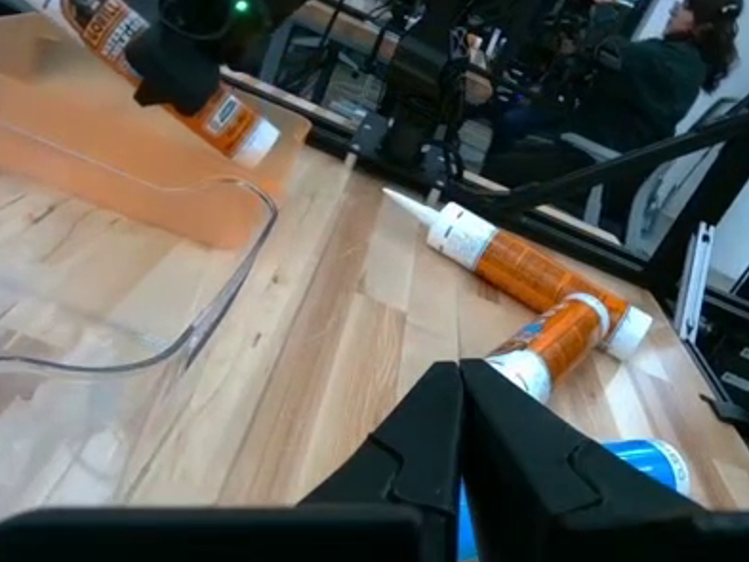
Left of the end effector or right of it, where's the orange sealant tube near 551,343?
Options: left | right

right

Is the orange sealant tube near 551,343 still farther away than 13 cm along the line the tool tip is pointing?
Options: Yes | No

Yes

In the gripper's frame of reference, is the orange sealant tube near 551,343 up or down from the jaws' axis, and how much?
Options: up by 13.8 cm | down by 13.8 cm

down by 13.8 cm

